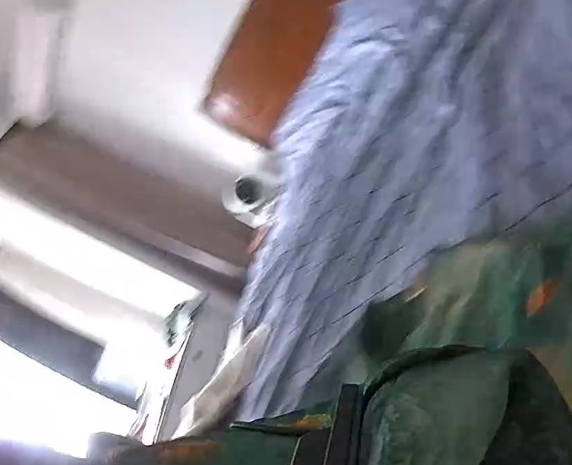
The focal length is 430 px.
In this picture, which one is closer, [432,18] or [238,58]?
[432,18]

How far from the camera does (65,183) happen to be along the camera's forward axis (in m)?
2.438

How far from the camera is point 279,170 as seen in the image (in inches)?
101.39

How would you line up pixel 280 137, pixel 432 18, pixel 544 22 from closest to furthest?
pixel 544 22 < pixel 432 18 < pixel 280 137

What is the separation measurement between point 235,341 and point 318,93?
1006 millimetres

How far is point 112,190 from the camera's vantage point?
2.557m

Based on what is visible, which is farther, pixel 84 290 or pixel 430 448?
pixel 84 290

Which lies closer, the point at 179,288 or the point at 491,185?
the point at 491,185

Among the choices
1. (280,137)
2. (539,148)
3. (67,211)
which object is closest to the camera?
(539,148)

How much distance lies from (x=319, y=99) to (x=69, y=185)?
5.695ft

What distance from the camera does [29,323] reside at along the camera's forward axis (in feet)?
8.763

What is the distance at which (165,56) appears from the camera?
6.871ft

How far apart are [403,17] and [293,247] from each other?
0.810 metres

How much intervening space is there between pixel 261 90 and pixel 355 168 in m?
1.240

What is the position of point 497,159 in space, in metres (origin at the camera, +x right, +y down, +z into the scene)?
(0.227, -0.086, 0.420)

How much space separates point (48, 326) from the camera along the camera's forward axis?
2719 mm

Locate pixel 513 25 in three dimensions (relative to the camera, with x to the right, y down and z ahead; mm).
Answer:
(331, -341, 539)

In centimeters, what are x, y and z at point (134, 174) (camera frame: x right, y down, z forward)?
(-101.3, -39.2, 267.3)

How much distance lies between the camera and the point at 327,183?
111.5 cm

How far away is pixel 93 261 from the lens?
8.736ft

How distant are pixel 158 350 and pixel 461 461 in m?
3.074

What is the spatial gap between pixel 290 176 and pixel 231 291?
4.041 feet

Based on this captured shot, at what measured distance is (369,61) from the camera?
135.5cm
